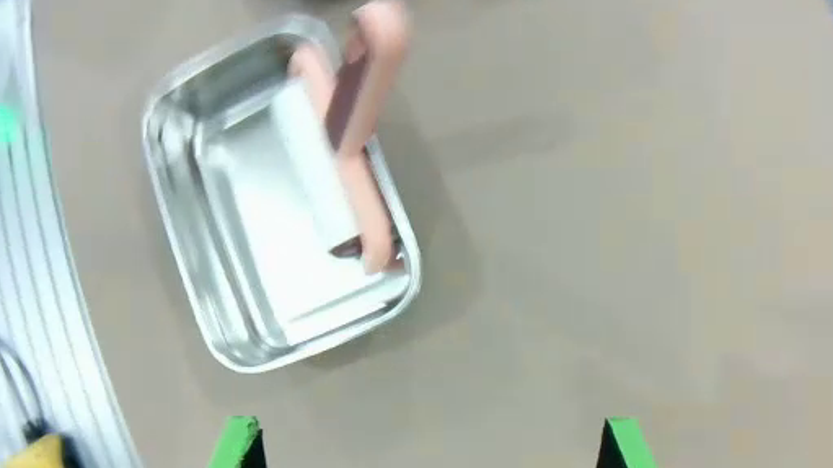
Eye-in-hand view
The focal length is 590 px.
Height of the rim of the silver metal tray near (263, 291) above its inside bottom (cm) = 6 centimeters
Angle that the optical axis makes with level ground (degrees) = 79°
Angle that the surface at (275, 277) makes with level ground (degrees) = 1°
